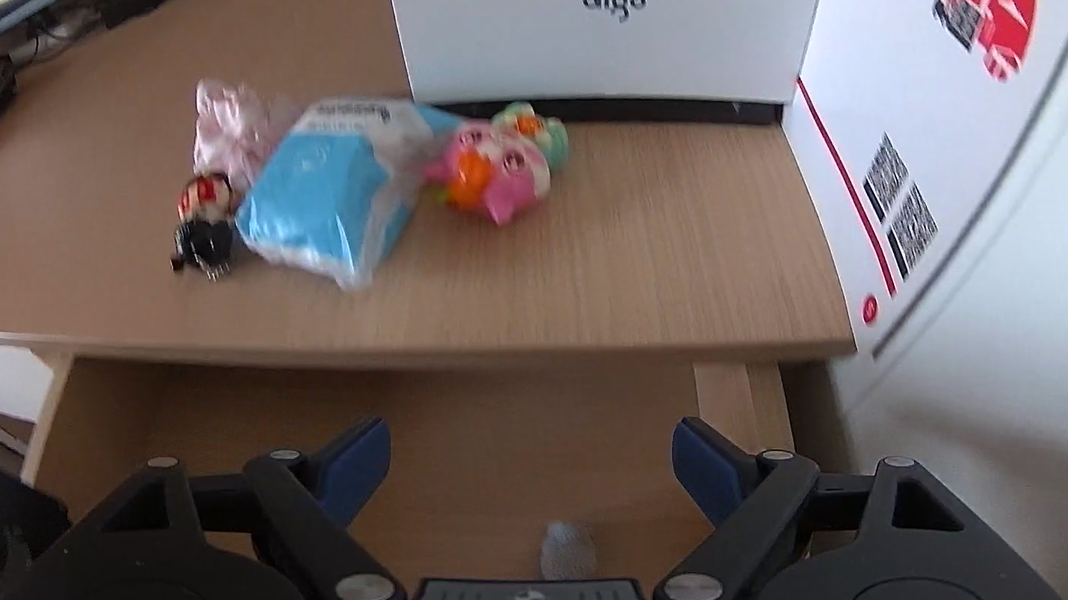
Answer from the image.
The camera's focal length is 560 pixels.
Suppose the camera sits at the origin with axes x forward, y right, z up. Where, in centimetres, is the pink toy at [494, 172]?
(23.2, -1.7, 5.1)
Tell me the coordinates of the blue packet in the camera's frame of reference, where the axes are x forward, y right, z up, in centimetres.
(21.6, -8.2, 3.9)
